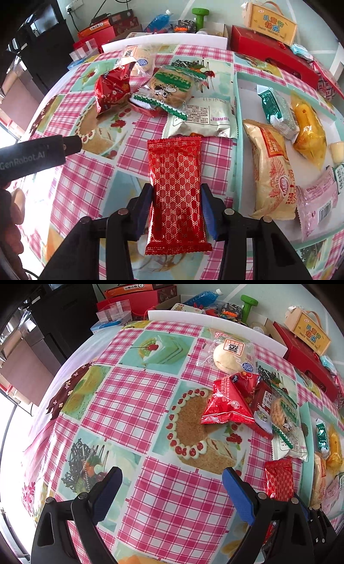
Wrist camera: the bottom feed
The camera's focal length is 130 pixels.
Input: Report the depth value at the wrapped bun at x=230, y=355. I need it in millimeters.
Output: 159
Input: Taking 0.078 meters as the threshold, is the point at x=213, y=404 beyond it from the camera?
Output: yep
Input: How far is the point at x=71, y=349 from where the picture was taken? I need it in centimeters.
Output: 35.9
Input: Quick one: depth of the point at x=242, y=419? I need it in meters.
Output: 0.123
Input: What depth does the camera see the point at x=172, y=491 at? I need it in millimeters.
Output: 141
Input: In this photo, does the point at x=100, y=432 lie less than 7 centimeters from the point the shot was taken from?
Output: nope
